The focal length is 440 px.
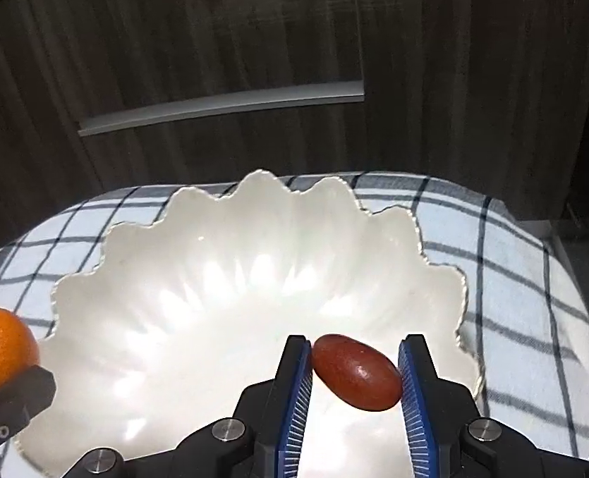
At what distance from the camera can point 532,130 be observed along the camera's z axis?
2.310 feet

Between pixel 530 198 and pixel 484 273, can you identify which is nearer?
pixel 484 273

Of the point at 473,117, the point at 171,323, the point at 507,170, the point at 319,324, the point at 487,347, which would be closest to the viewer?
the point at 487,347

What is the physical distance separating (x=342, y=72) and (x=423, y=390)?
0.676 meters

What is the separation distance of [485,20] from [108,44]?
2.123ft

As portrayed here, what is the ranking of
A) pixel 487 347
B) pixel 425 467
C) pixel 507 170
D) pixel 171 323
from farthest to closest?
pixel 507 170, pixel 171 323, pixel 487 347, pixel 425 467

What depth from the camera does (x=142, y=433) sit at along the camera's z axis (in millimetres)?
261

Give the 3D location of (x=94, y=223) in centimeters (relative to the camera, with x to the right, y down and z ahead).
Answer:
(-22.2, -1.6, 44.4)

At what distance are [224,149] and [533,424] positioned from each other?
724 millimetres

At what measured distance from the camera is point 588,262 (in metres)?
0.676

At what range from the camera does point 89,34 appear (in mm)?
665

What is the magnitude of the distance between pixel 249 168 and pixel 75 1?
0.474 metres

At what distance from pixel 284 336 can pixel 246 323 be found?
33mm

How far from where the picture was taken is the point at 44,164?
89.0cm

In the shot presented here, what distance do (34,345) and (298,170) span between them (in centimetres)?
71.3

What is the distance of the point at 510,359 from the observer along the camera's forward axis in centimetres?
24.9

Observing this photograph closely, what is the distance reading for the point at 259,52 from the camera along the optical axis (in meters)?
0.676

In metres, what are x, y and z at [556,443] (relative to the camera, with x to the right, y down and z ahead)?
(0.149, 0.123, 0.200)

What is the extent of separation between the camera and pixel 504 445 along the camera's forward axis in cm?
6.5

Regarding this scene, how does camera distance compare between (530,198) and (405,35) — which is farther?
(530,198)

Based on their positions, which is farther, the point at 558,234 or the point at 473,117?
the point at 558,234

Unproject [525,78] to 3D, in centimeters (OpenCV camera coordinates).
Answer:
(39.0, -27.9, 63.6)

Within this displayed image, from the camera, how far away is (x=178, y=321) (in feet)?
1.065
